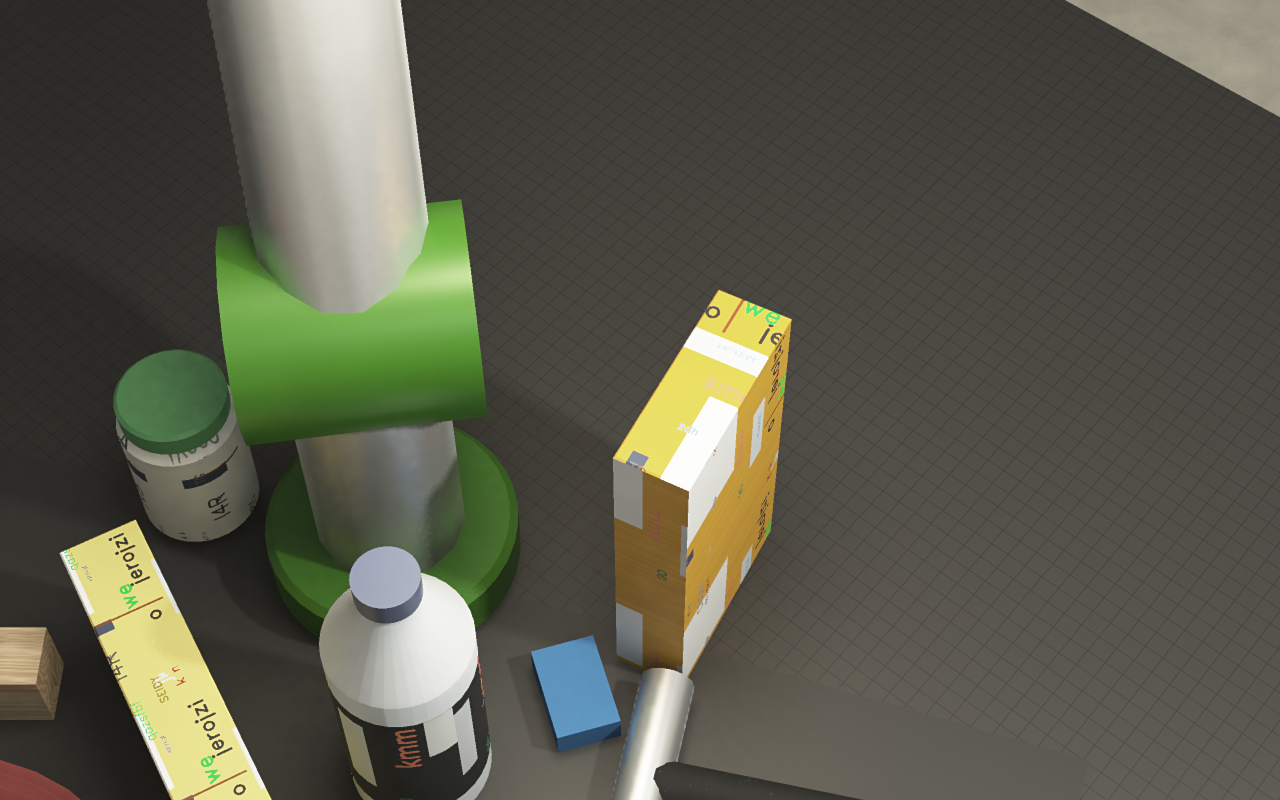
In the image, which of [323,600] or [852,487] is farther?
[852,487]

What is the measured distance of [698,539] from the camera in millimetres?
938

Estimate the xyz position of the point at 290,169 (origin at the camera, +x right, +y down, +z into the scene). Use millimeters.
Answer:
(-139, -92, 828)

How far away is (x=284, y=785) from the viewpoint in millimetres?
1007

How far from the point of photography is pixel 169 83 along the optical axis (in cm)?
127.4

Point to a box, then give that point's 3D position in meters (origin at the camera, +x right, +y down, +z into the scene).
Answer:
[698, 484], at (0.025, 0.037, 0.896)

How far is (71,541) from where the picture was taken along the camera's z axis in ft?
3.561

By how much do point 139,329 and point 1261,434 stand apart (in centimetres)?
62.3

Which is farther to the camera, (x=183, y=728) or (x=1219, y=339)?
(x=1219, y=339)

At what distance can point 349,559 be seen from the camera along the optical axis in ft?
3.361

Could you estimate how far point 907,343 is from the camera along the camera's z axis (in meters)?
1.160

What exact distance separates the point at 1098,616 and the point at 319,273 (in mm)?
450

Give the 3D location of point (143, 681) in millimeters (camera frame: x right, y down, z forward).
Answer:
(-224, 127, 934)

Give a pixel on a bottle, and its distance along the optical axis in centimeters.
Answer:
(406, 682), 88.9 centimeters

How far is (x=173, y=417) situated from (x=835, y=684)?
35.3 cm

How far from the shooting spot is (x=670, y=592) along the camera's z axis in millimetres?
963

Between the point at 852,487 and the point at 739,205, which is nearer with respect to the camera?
the point at 852,487

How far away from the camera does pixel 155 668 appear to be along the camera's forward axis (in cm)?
93.7

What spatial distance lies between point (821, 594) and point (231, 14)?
44.7 cm
